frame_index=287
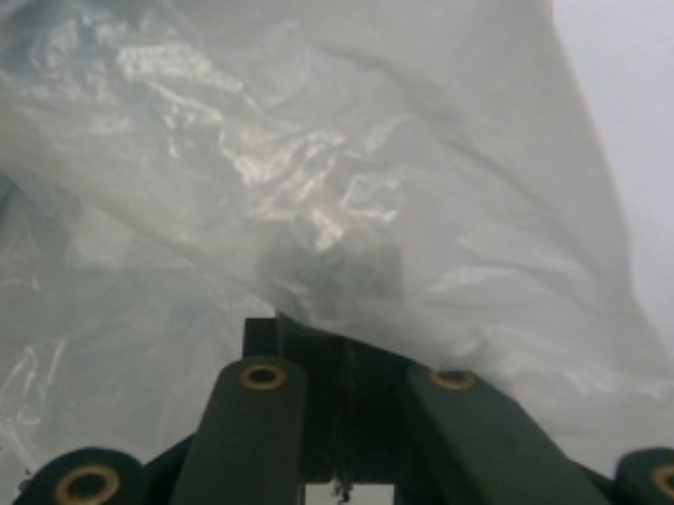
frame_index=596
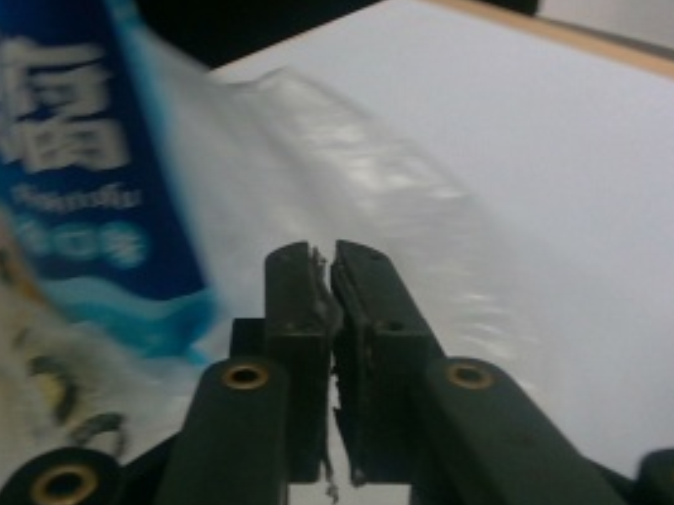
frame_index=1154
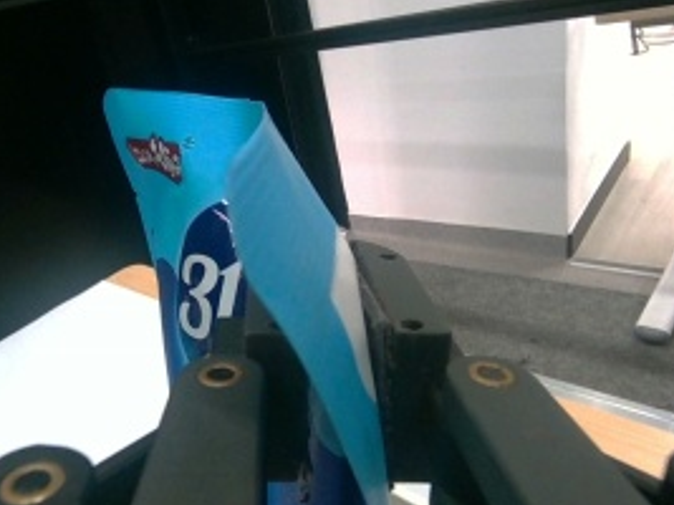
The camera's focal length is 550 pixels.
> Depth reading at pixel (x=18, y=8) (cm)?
116.5 centimetres
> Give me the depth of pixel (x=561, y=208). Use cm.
165.0 centimetres
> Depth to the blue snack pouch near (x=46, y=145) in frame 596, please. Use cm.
13.5 centimetres
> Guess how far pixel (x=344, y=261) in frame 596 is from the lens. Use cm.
10.2 centimetres
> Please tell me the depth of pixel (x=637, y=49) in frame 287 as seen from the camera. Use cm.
32.0 centimetres
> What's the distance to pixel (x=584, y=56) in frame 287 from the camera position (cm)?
31.5 centimetres
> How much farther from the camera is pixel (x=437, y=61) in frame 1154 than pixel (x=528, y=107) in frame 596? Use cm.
123.7 centimetres
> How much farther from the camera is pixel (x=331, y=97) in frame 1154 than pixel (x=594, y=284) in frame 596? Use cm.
161.1 centimetres
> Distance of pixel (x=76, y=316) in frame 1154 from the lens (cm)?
57.9 centimetres
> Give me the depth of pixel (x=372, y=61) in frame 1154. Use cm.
173.3 centimetres
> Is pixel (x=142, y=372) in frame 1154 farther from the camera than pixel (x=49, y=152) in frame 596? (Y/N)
Y
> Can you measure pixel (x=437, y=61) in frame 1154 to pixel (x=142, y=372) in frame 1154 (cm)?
139.5 centimetres
